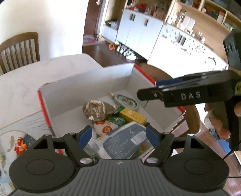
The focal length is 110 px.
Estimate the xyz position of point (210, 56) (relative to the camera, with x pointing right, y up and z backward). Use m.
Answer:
(1.263, 0.609, -1.088)

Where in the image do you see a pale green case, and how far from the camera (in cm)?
[128,101], 35.6 cm

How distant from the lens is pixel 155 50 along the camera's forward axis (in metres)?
1.765

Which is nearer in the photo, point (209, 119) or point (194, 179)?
point (194, 179)

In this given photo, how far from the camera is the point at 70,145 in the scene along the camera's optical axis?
0.075 m

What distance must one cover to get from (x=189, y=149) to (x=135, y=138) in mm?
153

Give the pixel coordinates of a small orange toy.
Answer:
[20, 147]

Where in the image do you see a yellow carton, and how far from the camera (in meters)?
[133, 115], 0.289 meters

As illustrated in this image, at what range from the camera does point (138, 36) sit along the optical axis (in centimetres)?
191.5

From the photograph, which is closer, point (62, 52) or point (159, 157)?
point (159, 157)

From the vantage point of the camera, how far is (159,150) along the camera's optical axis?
0.070m

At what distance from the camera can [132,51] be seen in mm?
2237

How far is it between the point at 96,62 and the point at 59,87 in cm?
30.4

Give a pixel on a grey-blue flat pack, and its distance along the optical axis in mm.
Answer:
(125,142), 206 mm

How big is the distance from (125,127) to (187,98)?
6.35 inches

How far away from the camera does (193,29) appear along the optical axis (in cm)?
131.9

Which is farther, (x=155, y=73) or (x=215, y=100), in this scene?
(x=155, y=73)

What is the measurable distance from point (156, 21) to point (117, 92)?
1822mm

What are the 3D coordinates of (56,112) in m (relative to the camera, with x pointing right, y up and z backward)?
(-0.168, -0.033, -0.264)

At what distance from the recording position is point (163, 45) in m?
1.612

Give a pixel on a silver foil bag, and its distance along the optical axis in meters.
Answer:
(98, 110), 0.255 meters

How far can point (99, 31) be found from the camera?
8.544 feet
